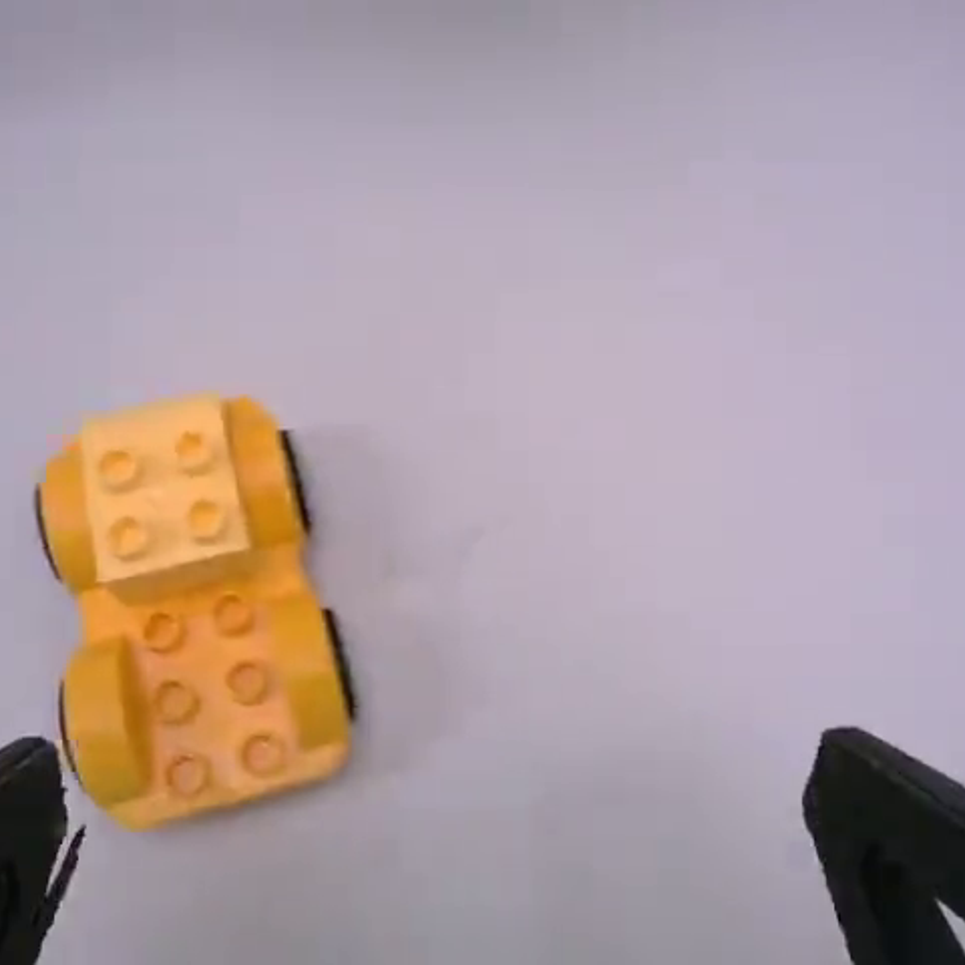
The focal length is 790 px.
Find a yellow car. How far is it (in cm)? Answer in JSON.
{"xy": [202, 606], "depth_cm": 17.8}
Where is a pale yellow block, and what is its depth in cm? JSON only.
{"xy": [165, 485], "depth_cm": 17.2}
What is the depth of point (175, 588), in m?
0.174
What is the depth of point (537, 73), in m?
0.284
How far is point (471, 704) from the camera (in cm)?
19.6
